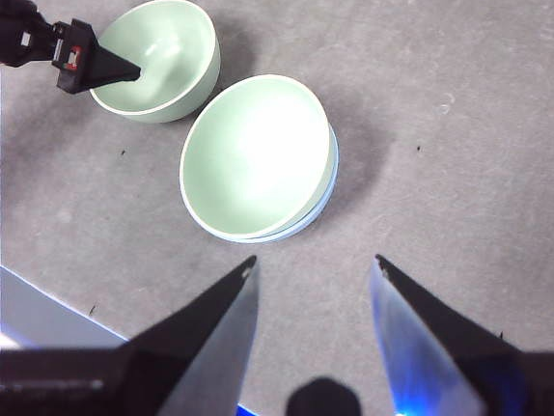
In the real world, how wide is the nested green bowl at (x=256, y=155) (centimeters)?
Around 13.2 centimeters across.

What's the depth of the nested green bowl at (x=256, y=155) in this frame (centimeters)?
That's 40.9 centimeters.

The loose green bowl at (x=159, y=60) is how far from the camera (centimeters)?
48.0 centimeters from the camera.

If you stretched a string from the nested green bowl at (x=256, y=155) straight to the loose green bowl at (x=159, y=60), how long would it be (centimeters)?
approx 17.4 centimeters

